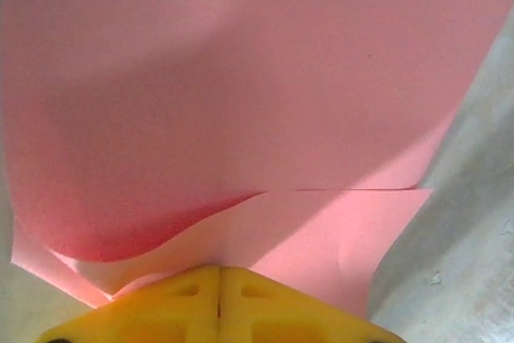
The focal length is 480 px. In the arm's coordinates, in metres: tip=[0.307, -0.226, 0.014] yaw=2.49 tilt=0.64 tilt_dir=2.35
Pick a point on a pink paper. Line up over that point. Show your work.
Pink paper: at (251, 10)
Going straight down, the gripper lands at: (214, 285)
Gap right in the image ~ 0.005 m
Gap up in the image ~ 0.056 m
Image right, in the arm's axes = (cos(yaw), sin(yaw)) = (cos(2.49), sin(2.49)) = (-0.795, 0.606)
Image up, in the arm's axes = (-sin(yaw), cos(yaw)) = (-0.606, -0.795)
Move = gap right * image right + gap up * image up = 0.005 * (-0.795, 0.606) + 0.056 * (-0.606, -0.795) = (-0.038, -0.041) m
Goal = tip + move = (0.307, -0.226) + (-0.038, -0.041) = (0.269, -0.267) m
Distance to move = sqrt((-0.038)**2 + (-0.041)**2) = 0.056 m
Lined up already (within 0.02 m)? 0.056 >= 0.02, so no
